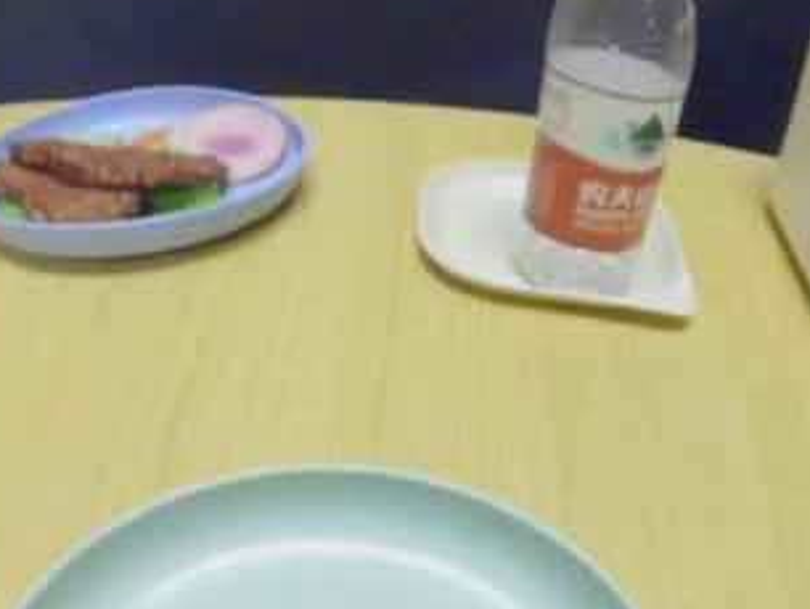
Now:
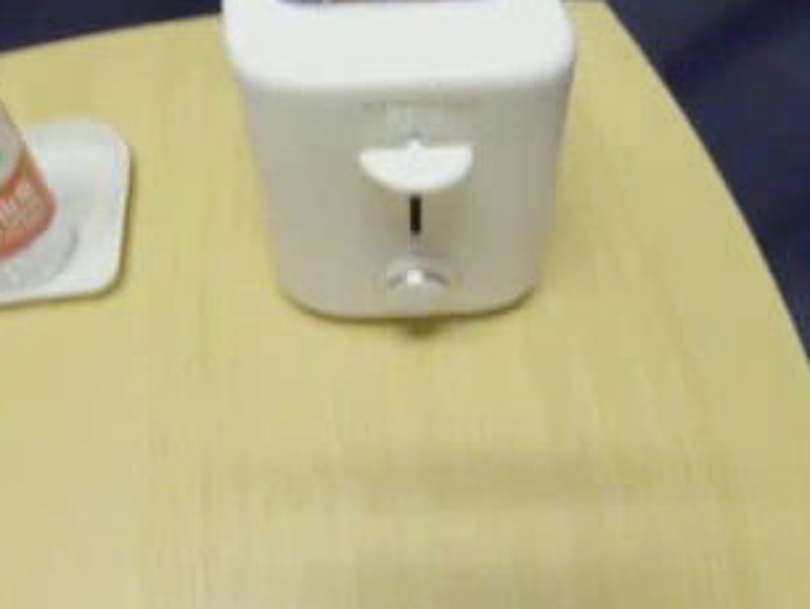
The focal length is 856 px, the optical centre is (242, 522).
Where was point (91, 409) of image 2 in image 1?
[694, 420]
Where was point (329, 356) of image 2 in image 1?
out of view
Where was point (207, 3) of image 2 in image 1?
hidden
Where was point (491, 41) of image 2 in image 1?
out of view
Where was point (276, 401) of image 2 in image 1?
out of view
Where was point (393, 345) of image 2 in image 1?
out of view
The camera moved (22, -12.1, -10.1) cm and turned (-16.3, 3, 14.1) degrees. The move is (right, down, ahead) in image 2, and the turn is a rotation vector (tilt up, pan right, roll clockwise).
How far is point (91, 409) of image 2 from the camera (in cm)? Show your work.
Match in image 1: (694, 420)
Lens distortion: too large to triangulate
Depth ≈ 40.3 cm
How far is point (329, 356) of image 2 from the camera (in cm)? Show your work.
Match in image 1: out of view, so can't triangulate
Depth ≈ 39.6 cm
